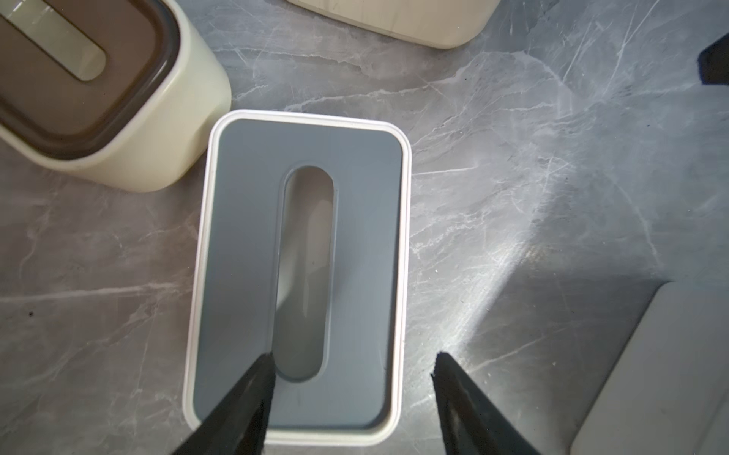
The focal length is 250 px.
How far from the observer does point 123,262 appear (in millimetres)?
204

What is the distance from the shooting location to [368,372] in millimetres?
150

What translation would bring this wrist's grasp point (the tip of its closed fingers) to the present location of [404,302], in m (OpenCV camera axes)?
(0.028, -0.006, 0.058)

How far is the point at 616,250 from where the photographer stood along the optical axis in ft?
0.738

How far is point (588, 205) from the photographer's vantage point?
0.744ft

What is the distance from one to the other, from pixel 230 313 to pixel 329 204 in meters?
0.083

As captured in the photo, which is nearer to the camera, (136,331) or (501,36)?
(136,331)

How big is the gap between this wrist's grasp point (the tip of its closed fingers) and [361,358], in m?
0.061

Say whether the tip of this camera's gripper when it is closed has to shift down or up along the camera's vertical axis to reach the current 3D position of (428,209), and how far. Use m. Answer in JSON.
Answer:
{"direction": "up", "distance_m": 0.062}

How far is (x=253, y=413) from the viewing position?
0.239 feet

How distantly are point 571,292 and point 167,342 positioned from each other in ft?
1.102

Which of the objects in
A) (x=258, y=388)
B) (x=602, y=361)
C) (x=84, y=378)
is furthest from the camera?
(x=602, y=361)

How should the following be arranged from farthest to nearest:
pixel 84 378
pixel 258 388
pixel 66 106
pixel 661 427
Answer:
pixel 84 378
pixel 661 427
pixel 66 106
pixel 258 388

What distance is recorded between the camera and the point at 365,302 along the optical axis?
0.153 metres

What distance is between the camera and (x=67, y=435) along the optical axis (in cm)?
19.3

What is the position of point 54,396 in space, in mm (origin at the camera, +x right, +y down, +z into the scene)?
(-230, 123, 194)

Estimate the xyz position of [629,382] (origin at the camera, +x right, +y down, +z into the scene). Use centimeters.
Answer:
(21.5, 11.8, 20.2)

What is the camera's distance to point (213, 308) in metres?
0.149

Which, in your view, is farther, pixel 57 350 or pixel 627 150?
pixel 627 150

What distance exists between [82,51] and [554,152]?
0.350 metres

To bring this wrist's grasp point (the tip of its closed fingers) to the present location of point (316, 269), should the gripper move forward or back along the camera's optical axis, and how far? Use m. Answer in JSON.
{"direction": "forward", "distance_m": 0.061}

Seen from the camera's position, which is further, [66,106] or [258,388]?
[66,106]

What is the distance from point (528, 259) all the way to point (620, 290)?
0.283 ft

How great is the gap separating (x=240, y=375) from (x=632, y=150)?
36.0 cm

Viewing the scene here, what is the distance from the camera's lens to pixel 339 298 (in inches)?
6.00

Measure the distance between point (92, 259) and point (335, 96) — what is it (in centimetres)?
23.2

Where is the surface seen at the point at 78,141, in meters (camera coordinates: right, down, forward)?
(-0.152, -0.042, 0.140)
